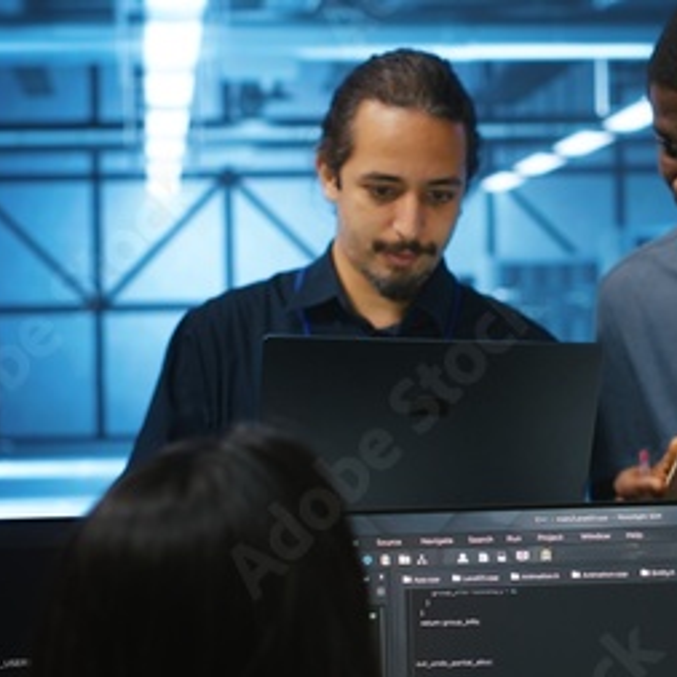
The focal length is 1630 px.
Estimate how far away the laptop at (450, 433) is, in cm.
175.6
